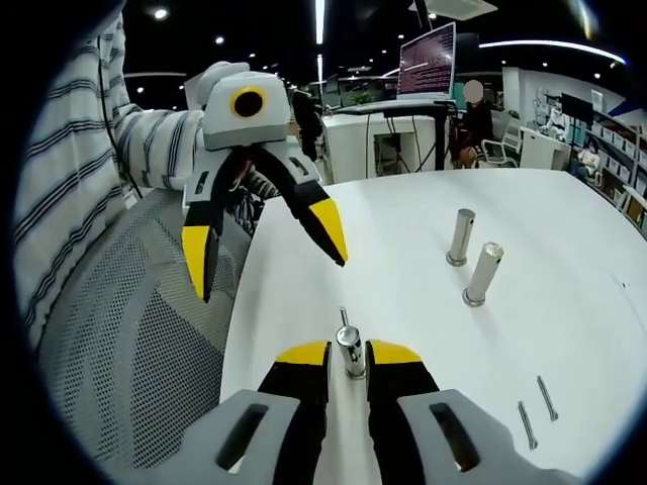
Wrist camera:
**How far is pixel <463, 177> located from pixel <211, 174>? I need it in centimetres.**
50.0 cm

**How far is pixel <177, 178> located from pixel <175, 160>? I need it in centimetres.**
2.5 cm

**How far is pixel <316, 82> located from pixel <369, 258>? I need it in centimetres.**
574.9 cm

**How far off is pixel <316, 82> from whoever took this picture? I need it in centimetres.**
418.1 cm

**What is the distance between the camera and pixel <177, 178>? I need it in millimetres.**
207 mm

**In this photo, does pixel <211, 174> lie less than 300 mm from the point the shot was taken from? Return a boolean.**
true

